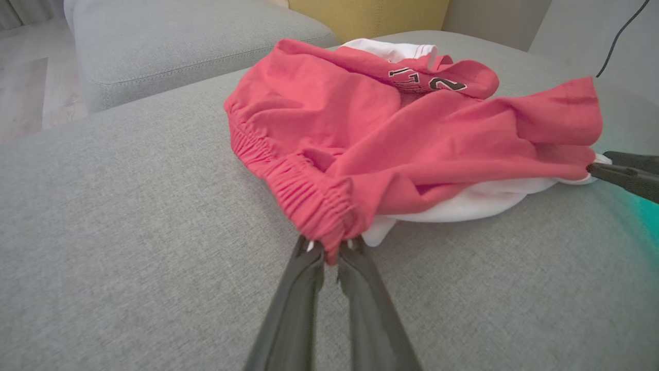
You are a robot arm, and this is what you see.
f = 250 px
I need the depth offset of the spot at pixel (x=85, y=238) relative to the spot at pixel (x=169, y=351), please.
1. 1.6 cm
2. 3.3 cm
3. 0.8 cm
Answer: 2. 3.3 cm
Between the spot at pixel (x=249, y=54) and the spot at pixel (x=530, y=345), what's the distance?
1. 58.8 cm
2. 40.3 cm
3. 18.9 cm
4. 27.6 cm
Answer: 1. 58.8 cm
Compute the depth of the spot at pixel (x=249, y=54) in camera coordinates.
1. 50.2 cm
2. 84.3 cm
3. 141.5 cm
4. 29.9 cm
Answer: 1. 50.2 cm
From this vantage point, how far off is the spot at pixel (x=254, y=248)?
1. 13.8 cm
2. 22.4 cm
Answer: 1. 13.8 cm
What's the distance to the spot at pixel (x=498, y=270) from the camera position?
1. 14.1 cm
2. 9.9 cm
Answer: 1. 14.1 cm
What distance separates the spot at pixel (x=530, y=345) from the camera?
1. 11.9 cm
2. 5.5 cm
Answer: 1. 11.9 cm
